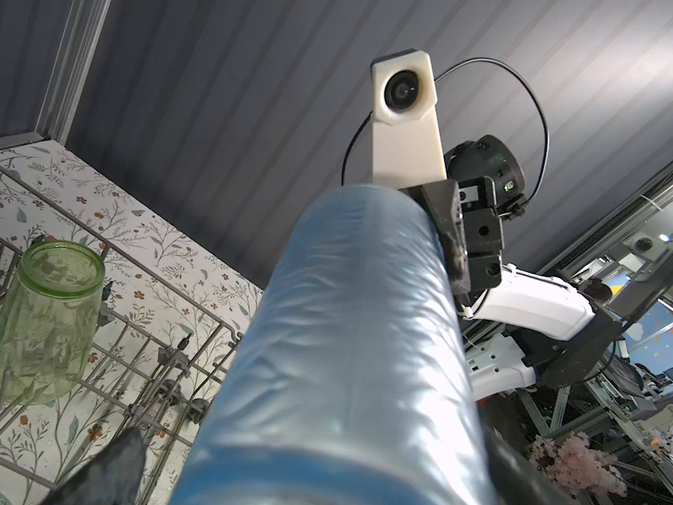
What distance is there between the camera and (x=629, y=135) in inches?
25.84

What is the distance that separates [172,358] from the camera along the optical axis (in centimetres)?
37.5

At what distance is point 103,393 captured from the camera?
1.173 ft

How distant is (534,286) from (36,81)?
832 millimetres

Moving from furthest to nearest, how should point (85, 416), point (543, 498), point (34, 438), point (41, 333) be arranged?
1. point (85, 416)
2. point (34, 438)
3. point (41, 333)
4. point (543, 498)

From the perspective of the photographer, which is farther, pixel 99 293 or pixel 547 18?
pixel 547 18

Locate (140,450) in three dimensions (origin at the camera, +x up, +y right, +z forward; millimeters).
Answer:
(-53, -56, 87)

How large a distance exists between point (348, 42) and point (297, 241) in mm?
574

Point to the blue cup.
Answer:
(353, 345)

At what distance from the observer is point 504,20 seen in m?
0.57

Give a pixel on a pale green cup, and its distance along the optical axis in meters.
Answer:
[51,320], 0.243 meters

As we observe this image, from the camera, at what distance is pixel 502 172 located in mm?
269

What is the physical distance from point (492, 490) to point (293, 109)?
64.1cm

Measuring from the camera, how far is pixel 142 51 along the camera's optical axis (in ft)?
1.89

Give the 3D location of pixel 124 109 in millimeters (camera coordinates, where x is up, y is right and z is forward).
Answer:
(269, -427, 617)

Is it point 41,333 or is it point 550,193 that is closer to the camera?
point 41,333

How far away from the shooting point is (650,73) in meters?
0.61

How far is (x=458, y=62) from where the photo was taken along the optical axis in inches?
23.54

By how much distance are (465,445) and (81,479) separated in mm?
83
